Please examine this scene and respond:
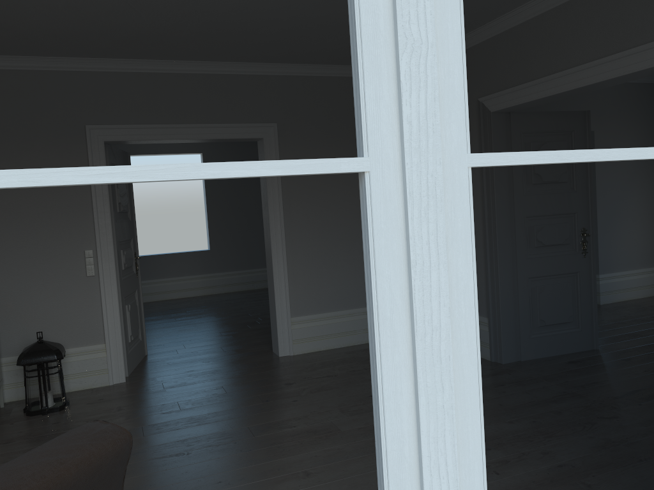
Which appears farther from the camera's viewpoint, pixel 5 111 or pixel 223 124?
pixel 223 124

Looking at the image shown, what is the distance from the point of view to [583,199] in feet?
15.9

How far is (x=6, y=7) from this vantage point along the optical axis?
3458 millimetres

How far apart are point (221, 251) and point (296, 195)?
15.5ft

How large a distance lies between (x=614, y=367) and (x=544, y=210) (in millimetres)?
1354

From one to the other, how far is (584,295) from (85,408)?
4.17 metres

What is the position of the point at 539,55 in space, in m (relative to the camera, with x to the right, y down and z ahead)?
(1.51, -1.32, 4.04)

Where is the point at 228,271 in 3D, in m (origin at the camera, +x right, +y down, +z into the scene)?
(-1.71, 0.53, 9.90)

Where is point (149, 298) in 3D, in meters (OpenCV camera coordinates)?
(-2.95, 0.95, 9.39)

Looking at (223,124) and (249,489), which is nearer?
(249,489)

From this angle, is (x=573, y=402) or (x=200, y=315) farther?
(x=200, y=315)

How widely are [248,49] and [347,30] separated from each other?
88 cm

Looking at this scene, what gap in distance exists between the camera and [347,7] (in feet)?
12.6

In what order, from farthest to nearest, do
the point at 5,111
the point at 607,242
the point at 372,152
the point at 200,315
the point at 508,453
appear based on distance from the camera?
the point at 200,315
the point at 607,242
the point at 5,111
the point at 508,453
the point at 372,152

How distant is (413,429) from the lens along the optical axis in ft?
2.40

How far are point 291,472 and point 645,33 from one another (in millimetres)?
3163

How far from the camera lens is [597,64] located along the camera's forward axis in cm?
352

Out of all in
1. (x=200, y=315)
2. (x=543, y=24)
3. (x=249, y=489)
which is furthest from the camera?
(x=200, y=315)

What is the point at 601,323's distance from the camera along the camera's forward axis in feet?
19.2

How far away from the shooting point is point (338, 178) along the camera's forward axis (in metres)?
5.56

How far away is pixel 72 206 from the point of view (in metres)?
4.71

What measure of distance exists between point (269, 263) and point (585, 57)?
3158 millimetres

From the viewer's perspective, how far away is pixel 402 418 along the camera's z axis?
72 cm
